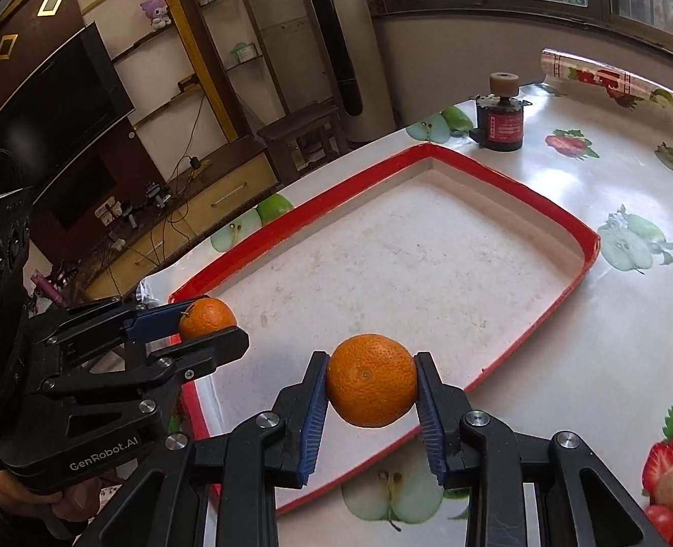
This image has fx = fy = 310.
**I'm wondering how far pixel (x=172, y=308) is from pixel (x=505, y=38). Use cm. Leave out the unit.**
161.6

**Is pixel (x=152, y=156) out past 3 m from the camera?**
No.

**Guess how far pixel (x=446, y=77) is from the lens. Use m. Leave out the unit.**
1.452

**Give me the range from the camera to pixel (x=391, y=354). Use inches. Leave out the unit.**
4.0

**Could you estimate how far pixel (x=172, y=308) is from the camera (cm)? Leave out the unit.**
16.8

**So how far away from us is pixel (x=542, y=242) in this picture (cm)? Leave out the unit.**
20.9

